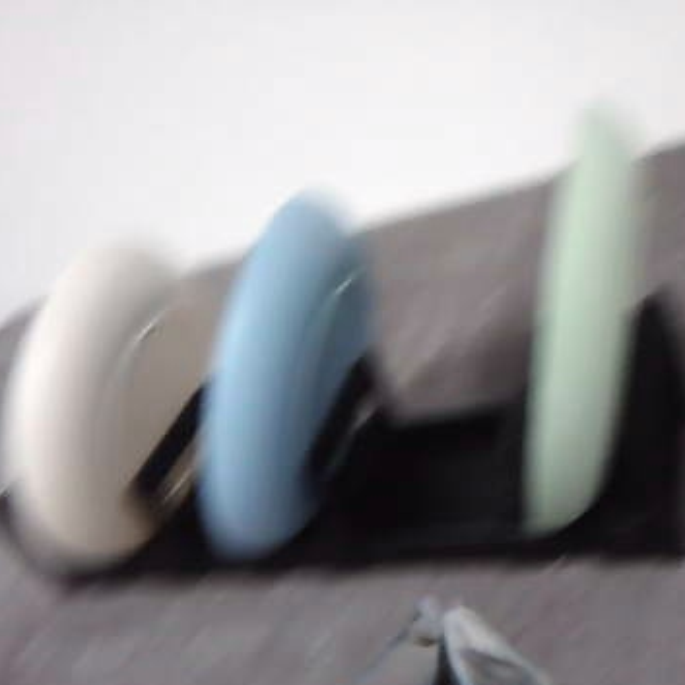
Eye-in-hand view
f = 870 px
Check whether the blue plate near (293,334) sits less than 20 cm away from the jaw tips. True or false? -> false
